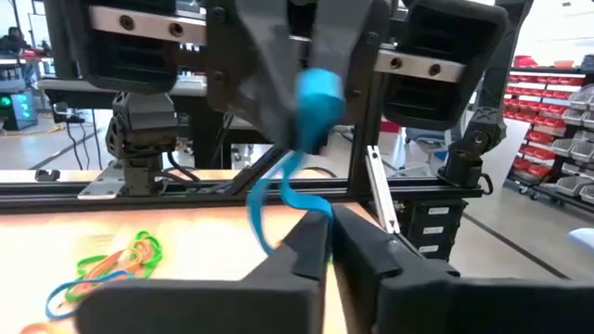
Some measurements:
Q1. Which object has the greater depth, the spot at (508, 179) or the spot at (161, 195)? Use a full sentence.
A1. Between the spot at (508, 179) and the spot at (161, 195), the object deeper in the scene is the spot at (508, 179).

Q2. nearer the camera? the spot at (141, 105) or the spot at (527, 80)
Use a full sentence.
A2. The nearer to the camera, of the spot at (141, 105) and the spot at (527, 80), is the spot at (141, 105).

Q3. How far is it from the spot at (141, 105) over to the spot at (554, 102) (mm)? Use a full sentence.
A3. The segment joining the spot at (141, 105) and the spot at (554, 102) has a length of 3647 millimeters.

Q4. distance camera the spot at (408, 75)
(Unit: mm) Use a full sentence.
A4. The spot at (408, 75) appears at a camera distance of 158 millimeters.

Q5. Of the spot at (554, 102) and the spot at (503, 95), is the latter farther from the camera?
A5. No.

